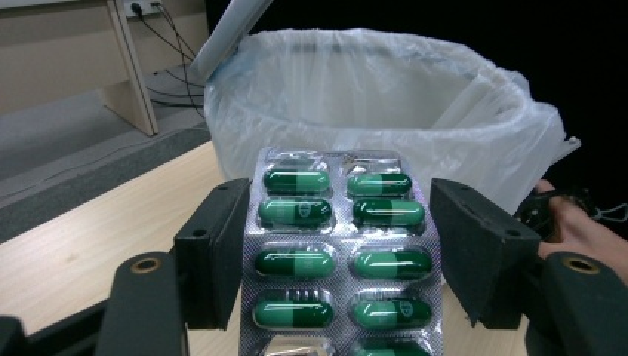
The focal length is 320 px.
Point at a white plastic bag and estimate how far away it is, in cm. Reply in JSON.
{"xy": [385, 97], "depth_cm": 33.0}
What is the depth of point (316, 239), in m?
0.091
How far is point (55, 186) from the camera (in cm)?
144.2
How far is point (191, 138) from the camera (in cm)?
179.4
